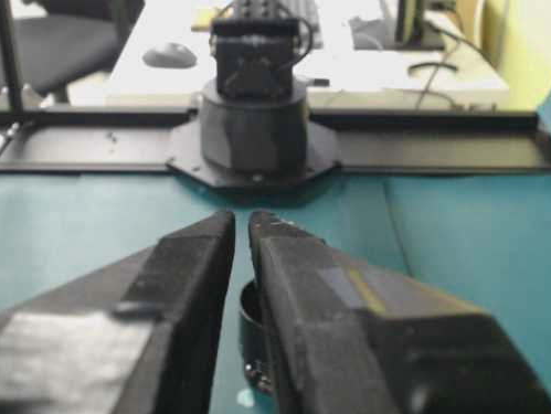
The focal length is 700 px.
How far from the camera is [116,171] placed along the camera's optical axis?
869 mm

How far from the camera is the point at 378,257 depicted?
702mm

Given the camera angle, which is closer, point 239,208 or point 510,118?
point 239,208

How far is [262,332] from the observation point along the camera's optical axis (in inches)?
18.74

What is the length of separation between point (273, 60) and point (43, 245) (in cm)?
30.7

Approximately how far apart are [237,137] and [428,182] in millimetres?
252

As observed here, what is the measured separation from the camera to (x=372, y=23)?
1.628 meters

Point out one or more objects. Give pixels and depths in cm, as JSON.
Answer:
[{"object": "desk", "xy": [350, 52], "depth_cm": 143.2}, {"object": "office chair", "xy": [53, 40], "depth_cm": 213.1}]

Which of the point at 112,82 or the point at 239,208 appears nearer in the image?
the point at 239,208

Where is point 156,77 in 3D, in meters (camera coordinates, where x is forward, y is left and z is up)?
(1.276, 0.219, 0.238)

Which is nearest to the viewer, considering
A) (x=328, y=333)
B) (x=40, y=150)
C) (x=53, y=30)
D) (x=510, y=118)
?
(x=328, y=333)

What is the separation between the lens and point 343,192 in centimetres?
83.4

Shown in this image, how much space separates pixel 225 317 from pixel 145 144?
0.415 metres

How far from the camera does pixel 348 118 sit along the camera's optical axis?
101.2 cm

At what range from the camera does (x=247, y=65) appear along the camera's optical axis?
736mm

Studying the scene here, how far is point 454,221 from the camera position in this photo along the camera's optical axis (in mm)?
777

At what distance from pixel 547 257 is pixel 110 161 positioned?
53.9cm

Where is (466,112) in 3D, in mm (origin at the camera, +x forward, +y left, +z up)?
(1027, -283, 141)
